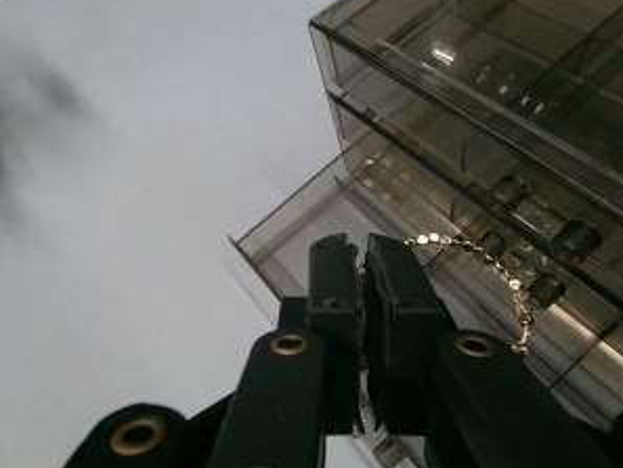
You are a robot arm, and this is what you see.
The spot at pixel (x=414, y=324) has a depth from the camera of 6.8 centimetres.
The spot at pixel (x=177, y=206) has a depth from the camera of 29.0 centimetres.
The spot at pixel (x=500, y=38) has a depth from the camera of 26.4 centimetres.
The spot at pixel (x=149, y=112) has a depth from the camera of 34.0 centimetres.
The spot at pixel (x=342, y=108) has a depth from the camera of 20.8 centimetres.
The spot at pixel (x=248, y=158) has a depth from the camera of 29.5 centimetres.
